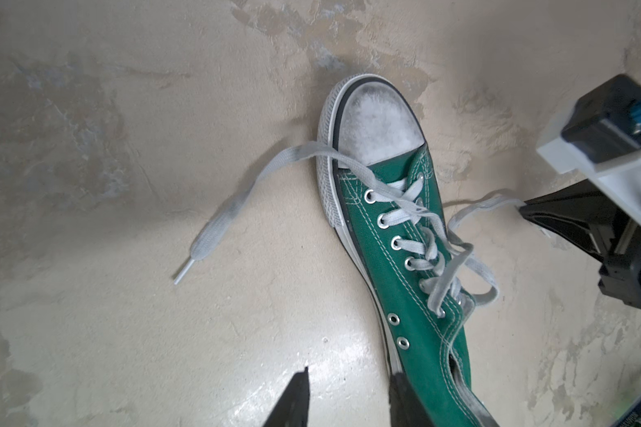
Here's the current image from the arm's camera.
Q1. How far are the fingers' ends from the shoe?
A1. approx. 0.129 metres

